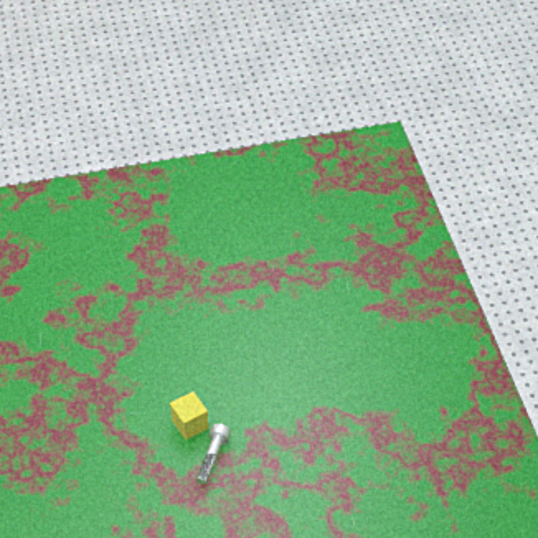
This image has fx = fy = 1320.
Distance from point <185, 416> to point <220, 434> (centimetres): 3.6 cm
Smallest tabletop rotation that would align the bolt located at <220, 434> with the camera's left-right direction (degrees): 73°
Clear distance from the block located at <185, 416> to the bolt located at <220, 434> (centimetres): 0.7 cm
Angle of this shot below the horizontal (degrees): 48°
